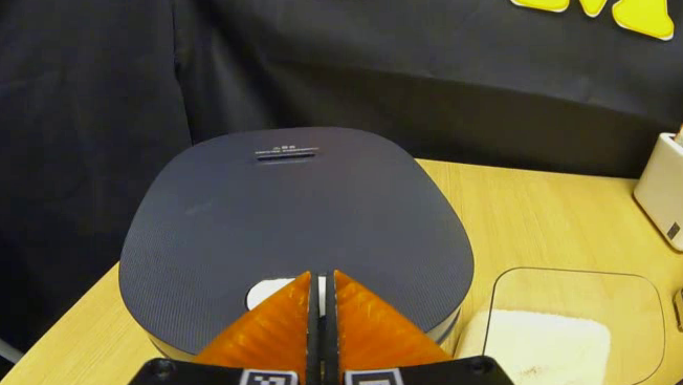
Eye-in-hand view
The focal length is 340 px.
Prompt: Which object lies further away from the lens, pixel x=352, y=155 or pixel x=345, y=193?
Response: pixel x=352, y=155

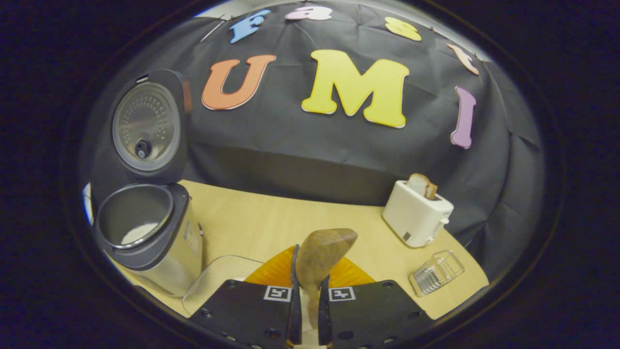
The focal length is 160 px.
Prompt: Which object lies further away from the lens, pixel x=270, y=270 or pixel x=210, y=260?
Response: pixel x=210, y=260

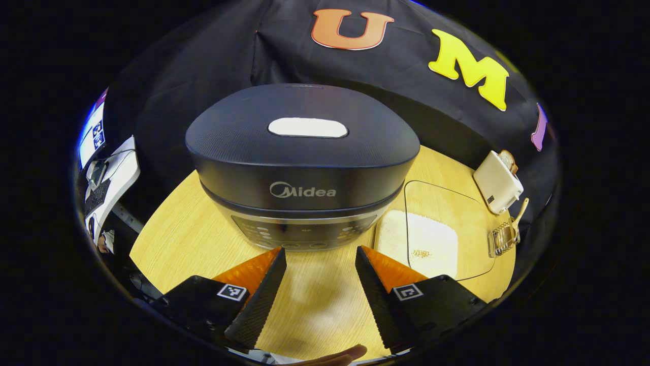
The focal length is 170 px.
Prompt: Which object lies further away from the lens, pixel x=406, y=90 or pixel x=427, y=143?
Response: pixel x=427, y=143

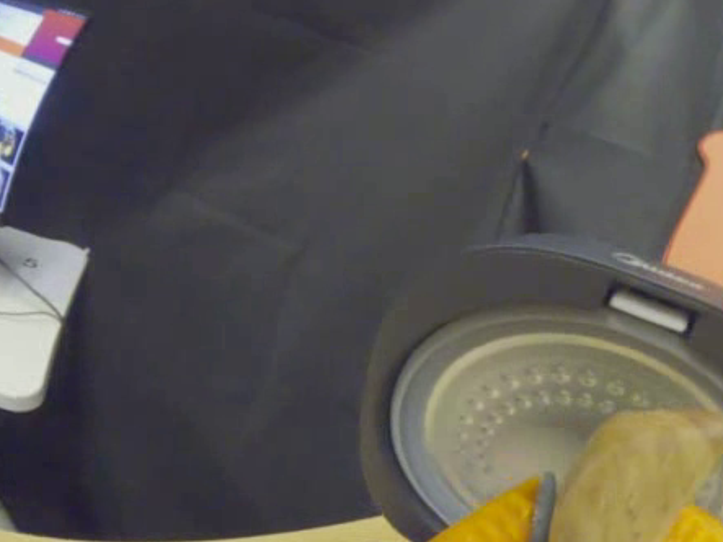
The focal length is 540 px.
Prompt: Which object lies further away from the lens, pixel x=588, y=526 or pixel x=284, y=338?
Response: pixel x=284, y=338

